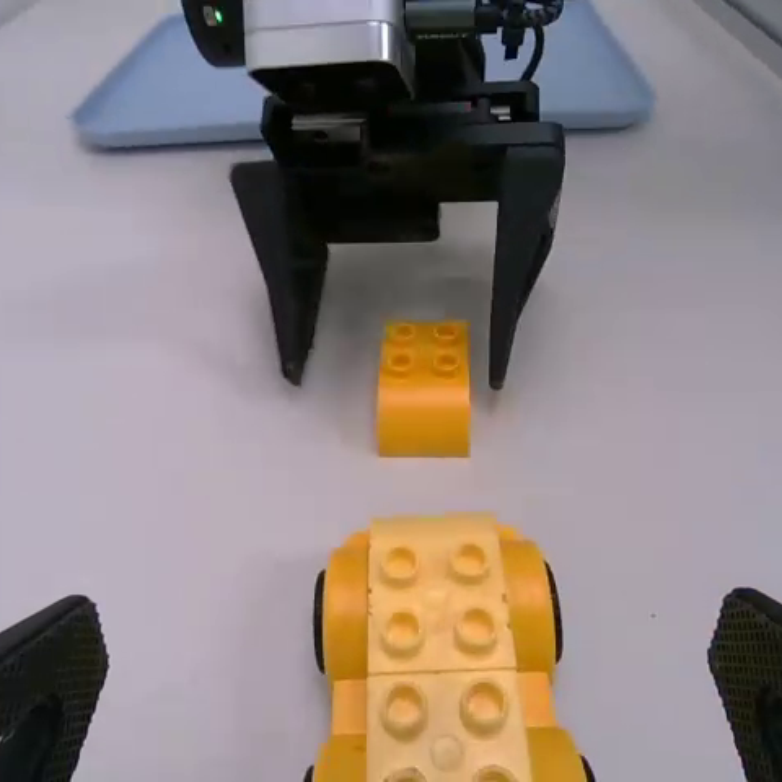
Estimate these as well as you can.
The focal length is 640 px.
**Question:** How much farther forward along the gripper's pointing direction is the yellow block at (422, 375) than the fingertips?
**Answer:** 131 mm

